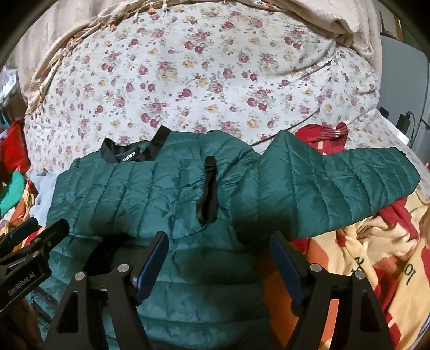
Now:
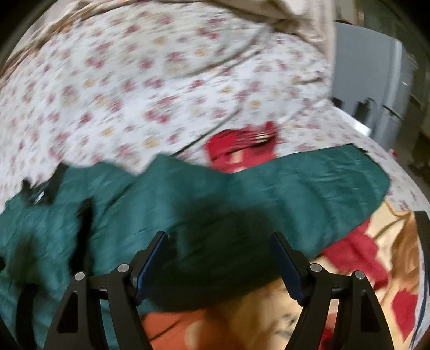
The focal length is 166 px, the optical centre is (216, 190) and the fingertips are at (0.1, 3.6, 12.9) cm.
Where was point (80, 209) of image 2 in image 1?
[205, 164]
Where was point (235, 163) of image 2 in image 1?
[320, 149]
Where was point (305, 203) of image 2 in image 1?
[370, 178]
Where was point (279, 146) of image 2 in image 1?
[345, 143]
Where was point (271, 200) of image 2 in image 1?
[351, 174]
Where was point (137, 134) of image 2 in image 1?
[240, 115]
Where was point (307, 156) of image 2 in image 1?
[366, 151]
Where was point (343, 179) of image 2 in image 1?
[390, 168]
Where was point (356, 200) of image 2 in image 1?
[398, 182]
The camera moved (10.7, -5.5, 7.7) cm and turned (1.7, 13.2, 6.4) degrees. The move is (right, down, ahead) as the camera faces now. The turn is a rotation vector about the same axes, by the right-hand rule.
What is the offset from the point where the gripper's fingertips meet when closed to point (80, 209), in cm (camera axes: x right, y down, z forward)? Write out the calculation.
Same point in image 1: (205, 164)
Lens distortion: too large to triangulate
Depth ~ 17.2 cm
Right of the camera ~ -19.0 cm
Down from the camera ~ 2.6 cm
From the fingertips = (right, down, depth) - fingertips = (-19.0, 2.6, 17.2) - (0.1, 3.6, 12.9) = (-19.1, -1.0, 4.3) cm
Would the fingertips close on that exact spot? no
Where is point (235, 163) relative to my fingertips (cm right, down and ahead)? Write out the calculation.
Same point in image 1: (320, 149)
Lens distortion: too large to triangulate
Depth ~ 26.6 cm
Right of the camera ~ 3.1 cm
Down from the camera ~ -4.5 cm
From the fingertips = (right, down, depth) - fingertips = (3.1, -4.5, 26.6) - (0.1, 3.6, 12.9) = (3.0, -8.1, 13.7) cm
Would the fingertips close on that exact spot? no
